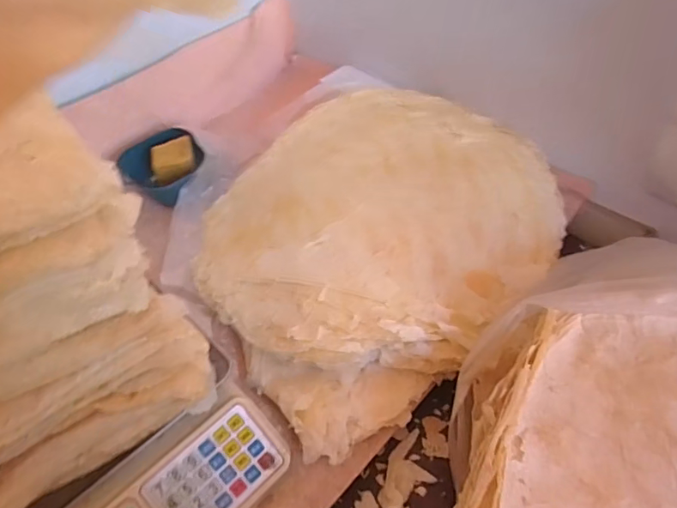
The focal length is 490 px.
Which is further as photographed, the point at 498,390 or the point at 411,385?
the point at 411,385

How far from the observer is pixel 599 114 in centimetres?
80.2

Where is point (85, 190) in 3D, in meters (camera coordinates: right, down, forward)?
(-0.175, -0.044, 0.343)

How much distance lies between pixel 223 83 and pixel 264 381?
66.3cm

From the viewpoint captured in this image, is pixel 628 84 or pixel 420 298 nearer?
pixel 420 298

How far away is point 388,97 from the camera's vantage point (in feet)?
2.763

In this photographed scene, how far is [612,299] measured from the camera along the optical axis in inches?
19.86

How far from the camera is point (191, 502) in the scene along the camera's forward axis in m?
0.479

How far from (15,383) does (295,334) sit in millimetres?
278

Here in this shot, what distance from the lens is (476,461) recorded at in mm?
455

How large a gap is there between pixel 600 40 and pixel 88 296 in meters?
0.855

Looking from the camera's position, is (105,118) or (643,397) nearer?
(643,397)

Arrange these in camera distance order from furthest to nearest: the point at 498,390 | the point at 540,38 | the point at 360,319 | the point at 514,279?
the point at 540,38, the point at 514,279, the point at 360,319, the point at 498,390

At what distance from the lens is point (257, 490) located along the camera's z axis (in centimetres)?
50.2

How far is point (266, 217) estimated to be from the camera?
74.5 centimetres

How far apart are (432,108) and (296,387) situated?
504mm

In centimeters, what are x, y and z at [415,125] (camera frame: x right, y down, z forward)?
(12.7, -21.0, 79.8)

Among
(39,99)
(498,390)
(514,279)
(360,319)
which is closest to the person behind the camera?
(39,99)

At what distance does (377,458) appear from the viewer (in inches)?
23.05

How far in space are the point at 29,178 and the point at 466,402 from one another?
465 mm

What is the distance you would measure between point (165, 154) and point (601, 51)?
74.3 cm

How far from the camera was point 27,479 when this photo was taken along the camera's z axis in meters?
0.405

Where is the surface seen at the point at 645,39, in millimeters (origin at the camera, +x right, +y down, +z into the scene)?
(492, -344, 774)
